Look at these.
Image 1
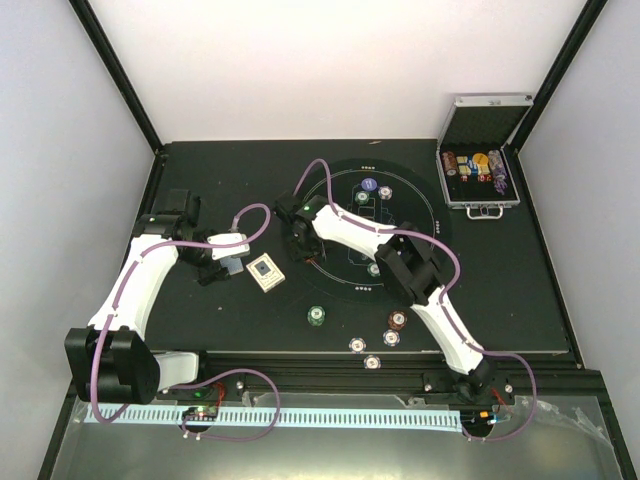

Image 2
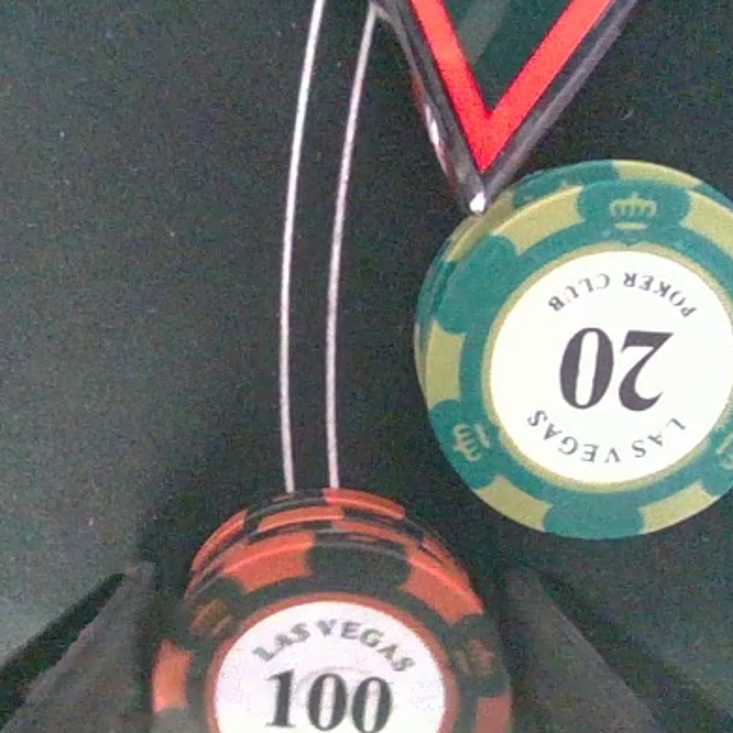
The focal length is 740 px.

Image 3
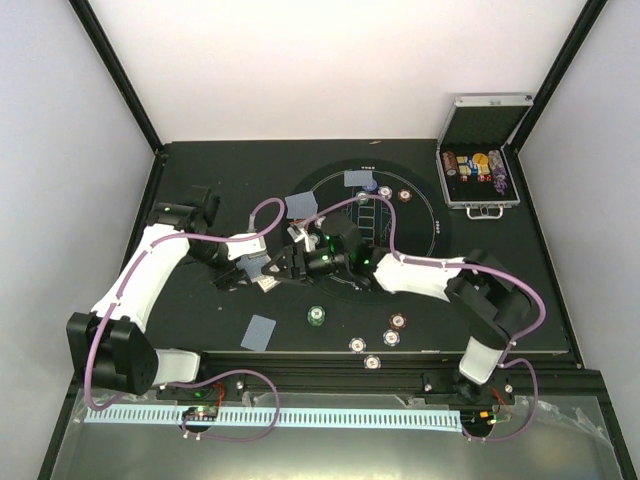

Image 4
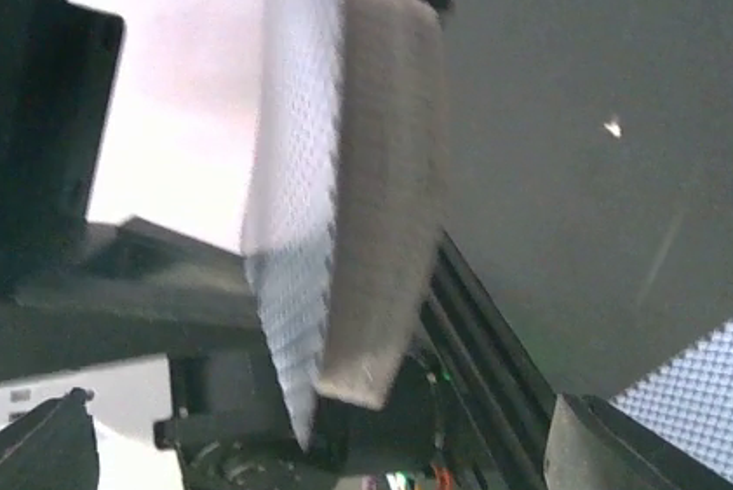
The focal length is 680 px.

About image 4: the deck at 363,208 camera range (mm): 94
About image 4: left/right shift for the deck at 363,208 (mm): right: 5
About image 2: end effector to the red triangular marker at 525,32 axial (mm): 5
